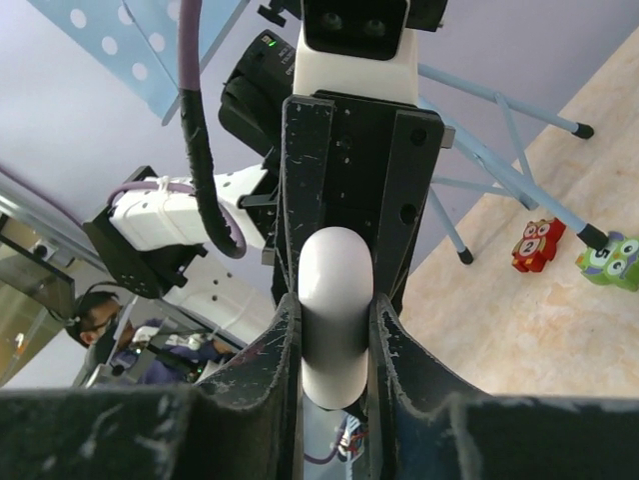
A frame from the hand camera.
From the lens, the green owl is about 410mm away.
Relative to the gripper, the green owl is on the right.
